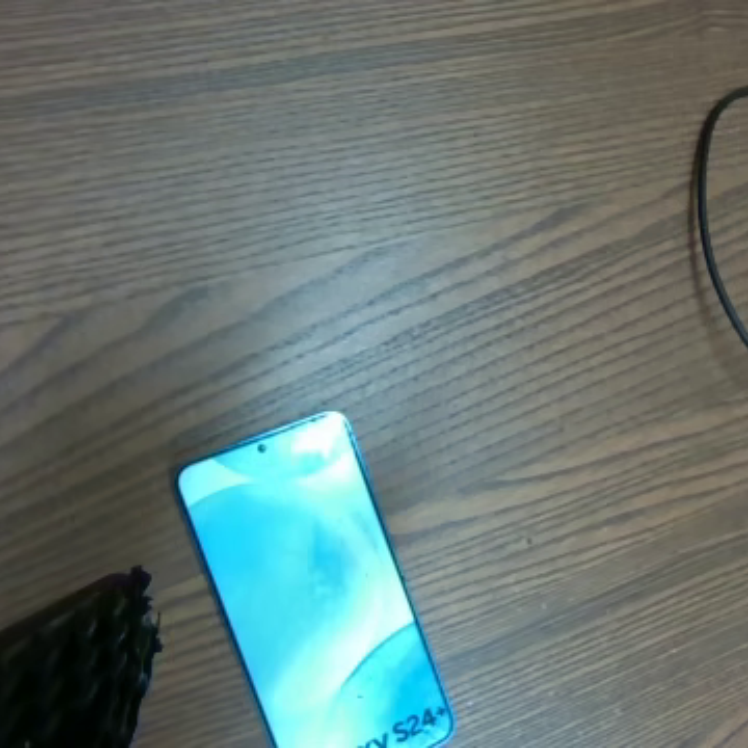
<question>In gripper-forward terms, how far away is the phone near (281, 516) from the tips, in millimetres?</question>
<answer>159</answer>
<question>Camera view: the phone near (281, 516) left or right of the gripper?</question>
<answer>left</answer>
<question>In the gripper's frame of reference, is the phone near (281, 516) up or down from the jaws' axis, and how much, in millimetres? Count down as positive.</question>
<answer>107</answer>
